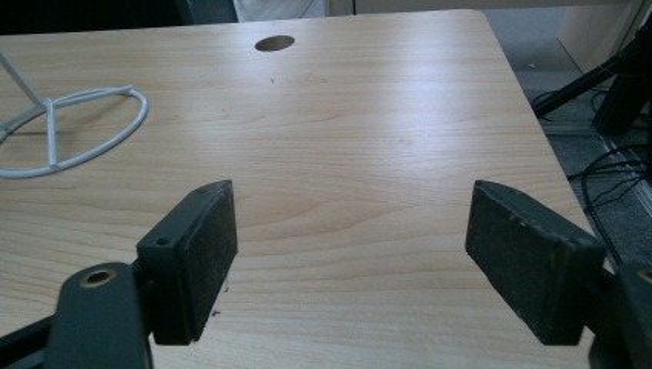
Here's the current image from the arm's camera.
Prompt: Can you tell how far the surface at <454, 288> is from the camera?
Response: roughly 6.3 in

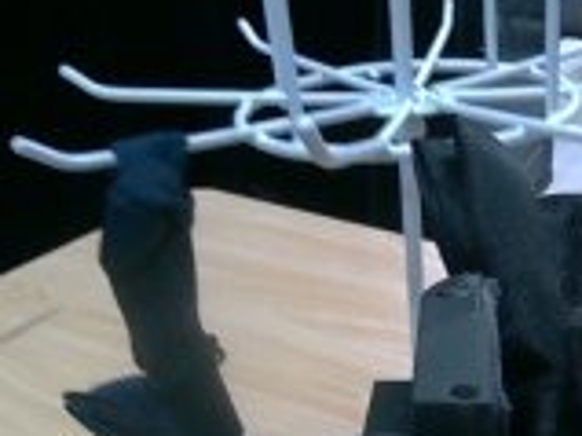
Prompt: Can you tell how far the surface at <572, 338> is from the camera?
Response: roughly 3.7 in

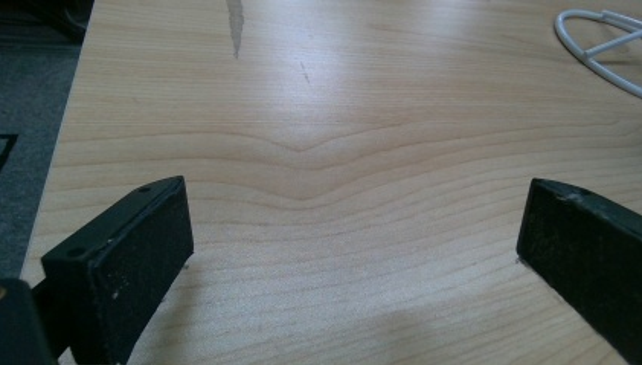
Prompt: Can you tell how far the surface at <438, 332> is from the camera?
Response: roughly 4.3 in

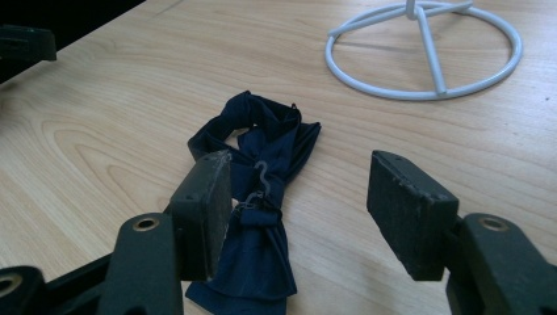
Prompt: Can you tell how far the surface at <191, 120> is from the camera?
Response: roughly 8.6 in

